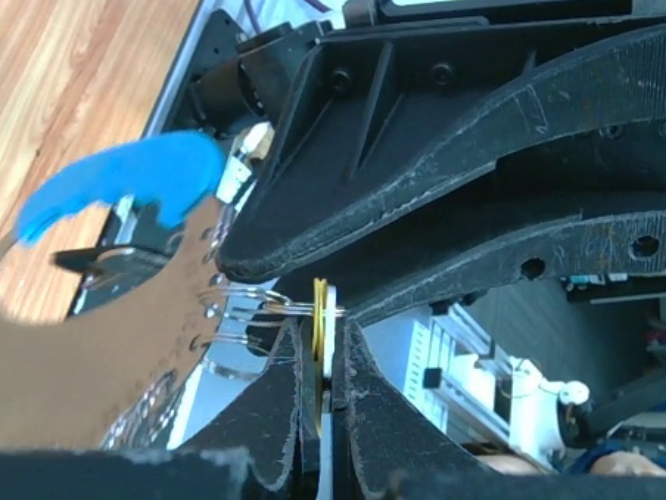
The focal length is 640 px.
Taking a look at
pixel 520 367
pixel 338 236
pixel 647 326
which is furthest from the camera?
pixel 647 326

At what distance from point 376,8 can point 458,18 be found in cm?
2.5

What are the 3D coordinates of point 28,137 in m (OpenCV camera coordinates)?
(-0.217, -0.080, 0.452)

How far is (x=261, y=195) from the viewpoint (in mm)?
157

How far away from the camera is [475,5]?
180 mm

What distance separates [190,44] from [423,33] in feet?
1.54

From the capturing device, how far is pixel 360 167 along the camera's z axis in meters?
0.16

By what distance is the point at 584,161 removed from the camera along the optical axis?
0.17 metres

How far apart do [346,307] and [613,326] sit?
221.38 inches

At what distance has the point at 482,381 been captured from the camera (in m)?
1.01

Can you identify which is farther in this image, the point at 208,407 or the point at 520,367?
the point at 520,367

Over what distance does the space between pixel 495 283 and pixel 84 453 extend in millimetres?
156

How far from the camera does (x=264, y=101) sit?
20.25 inches

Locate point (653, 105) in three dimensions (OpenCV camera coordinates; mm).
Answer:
(78, -35, 154)

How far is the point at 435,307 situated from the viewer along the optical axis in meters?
0.91

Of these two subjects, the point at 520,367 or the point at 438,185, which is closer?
the point at 438,185

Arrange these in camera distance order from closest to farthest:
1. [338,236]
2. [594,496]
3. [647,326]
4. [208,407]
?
[594,496] < [338,236] < [208,407] < [647,326]

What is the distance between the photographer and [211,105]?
563 mm

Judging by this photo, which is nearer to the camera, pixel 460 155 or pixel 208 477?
pixel 208 477

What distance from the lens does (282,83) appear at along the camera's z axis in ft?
1.65

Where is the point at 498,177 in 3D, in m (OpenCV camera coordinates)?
(0.048, -0.021, 0.185)

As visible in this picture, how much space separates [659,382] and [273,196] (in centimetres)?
106.0

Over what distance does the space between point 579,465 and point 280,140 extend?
3.283 feet
